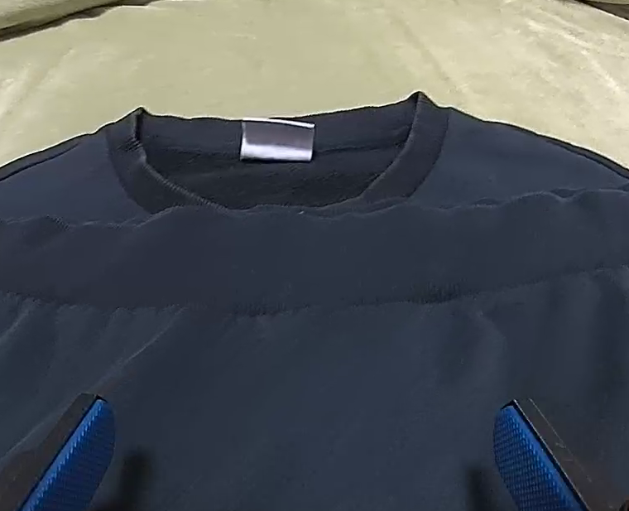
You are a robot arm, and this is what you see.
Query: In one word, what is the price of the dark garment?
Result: Unknown
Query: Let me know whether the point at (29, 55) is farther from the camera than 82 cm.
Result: no
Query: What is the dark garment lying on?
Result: The dark garment is lying on a pale yellow-green cloth.
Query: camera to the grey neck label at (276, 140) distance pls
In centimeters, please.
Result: Around 26.3 cm.
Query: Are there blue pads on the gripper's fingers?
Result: Yes, both of the gripper's fingers have blue pads.
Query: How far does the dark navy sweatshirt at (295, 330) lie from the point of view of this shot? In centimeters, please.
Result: I'd say 18.3 cm.
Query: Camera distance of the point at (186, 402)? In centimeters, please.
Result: 16.1 cm from the camera.
